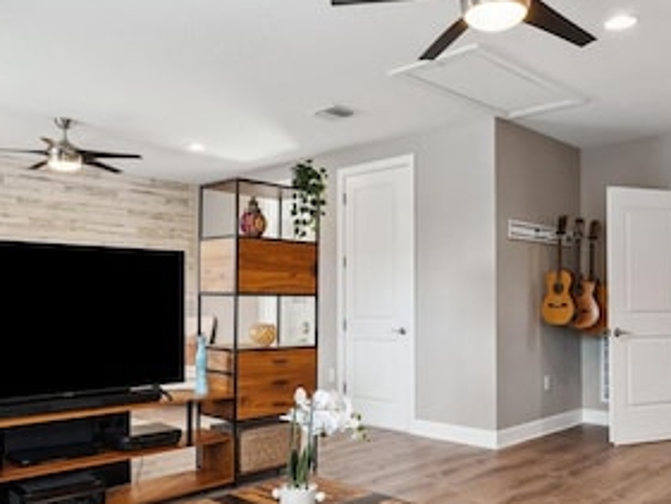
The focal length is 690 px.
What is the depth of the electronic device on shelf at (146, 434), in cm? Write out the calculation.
Edge pixels: (117, 440), (184, 434)
True span ≈ 37.2 cm
Span in the image = √((184 − 117)² + (440 − 434)²) = 67 px
Distance = focal length × true span ÷ span in the image = 690 × 37.2 ÷ 67 = 383.1 cm
